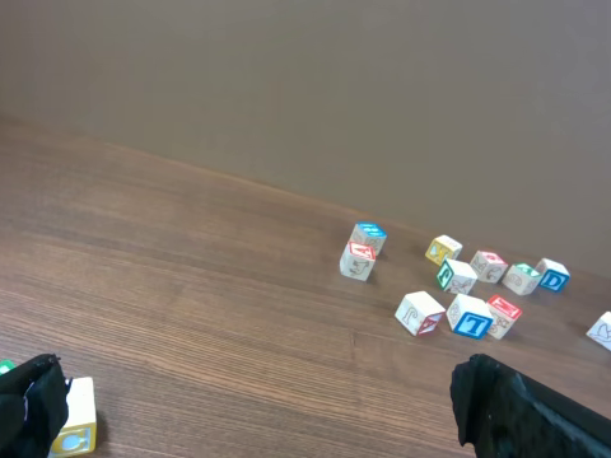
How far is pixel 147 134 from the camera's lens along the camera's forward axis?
585mm

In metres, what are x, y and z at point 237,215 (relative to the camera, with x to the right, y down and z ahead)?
(-0.086, -0.017, 0.511)

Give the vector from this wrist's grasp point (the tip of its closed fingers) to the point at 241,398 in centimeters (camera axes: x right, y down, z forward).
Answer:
(-3.6, 8.7, 19.4)

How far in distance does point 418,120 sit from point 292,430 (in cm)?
44.0

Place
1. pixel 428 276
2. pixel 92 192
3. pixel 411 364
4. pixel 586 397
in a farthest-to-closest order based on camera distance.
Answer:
pixel 428 276 → pixel 92 192 → pixel 586 397 → pixel 411 364

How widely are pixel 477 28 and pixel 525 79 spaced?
0.302 feet

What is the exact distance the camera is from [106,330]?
0.300 m

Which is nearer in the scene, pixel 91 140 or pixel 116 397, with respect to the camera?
pixel 116 397

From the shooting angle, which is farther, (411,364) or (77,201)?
(77,201)

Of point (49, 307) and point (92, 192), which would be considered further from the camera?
point (92, 192)

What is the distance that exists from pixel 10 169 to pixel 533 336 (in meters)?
0.625

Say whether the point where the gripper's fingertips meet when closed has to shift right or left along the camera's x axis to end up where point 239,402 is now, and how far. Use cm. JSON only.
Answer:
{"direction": "left", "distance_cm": 3.6}

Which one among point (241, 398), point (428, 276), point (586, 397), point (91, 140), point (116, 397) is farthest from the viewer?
point (91, 140)

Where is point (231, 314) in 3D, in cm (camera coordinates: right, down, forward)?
(-6.6, 7.5, 35.7)

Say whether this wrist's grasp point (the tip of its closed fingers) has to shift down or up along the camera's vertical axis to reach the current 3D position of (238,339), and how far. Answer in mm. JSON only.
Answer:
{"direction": "down", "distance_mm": 57}

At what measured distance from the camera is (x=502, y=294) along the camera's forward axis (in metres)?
0.546

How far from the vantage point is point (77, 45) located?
20.78 inches

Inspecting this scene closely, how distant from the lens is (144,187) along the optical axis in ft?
1.643

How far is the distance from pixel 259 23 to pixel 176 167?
0.222 m

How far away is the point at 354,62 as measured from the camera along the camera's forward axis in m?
0.540

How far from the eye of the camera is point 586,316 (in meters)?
0.563

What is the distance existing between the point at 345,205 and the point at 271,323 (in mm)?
310

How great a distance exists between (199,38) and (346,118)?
22.2cm

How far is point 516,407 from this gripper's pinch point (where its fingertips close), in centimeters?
5.1

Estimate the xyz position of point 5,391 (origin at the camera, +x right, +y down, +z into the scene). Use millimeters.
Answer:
(-55, 30, 70)

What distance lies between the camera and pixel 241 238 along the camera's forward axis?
1.539 feet

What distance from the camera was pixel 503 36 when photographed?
52.5cm
